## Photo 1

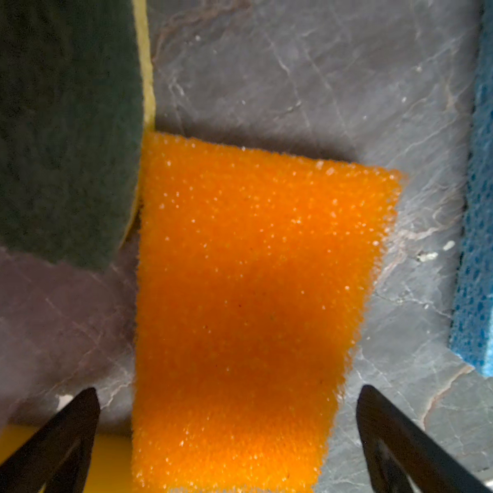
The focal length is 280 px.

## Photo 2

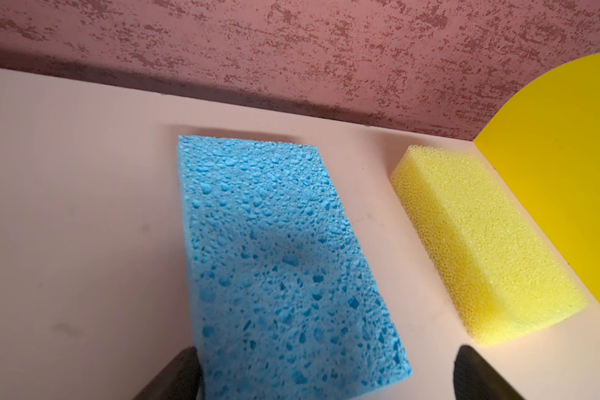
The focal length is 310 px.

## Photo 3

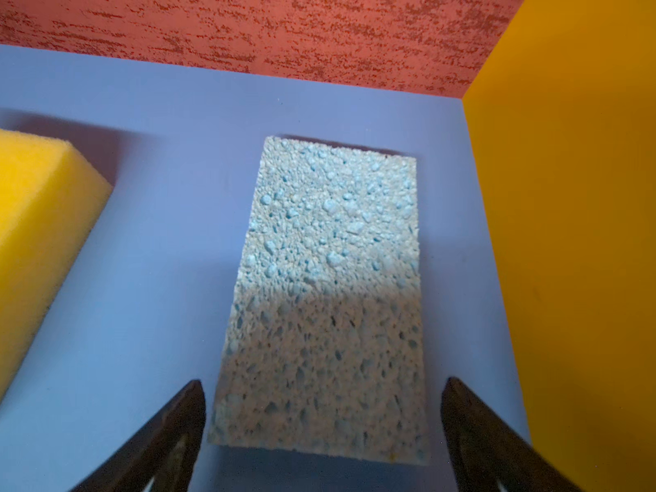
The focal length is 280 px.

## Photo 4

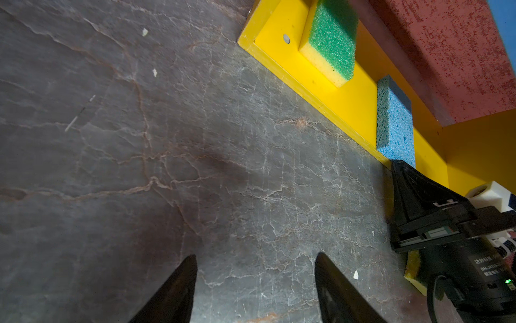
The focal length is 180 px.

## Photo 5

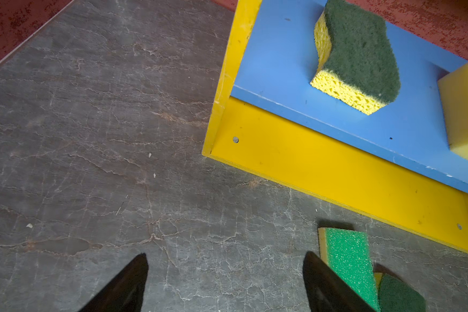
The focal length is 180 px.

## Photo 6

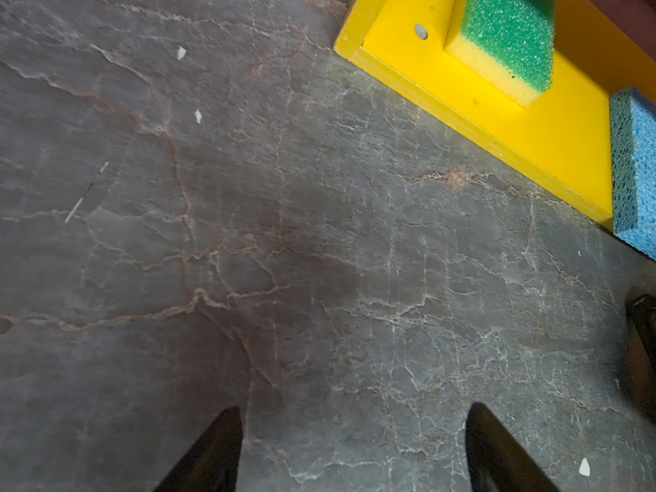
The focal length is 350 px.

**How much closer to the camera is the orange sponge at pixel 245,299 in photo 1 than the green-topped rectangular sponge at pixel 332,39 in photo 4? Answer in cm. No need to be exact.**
12 centimetres.

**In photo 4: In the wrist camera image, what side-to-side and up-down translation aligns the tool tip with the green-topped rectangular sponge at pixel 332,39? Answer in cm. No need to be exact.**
Right: 9 centimetres, up: 11 centimetres.

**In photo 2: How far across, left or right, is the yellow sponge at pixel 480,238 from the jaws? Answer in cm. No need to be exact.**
Right: 9 centimetres.

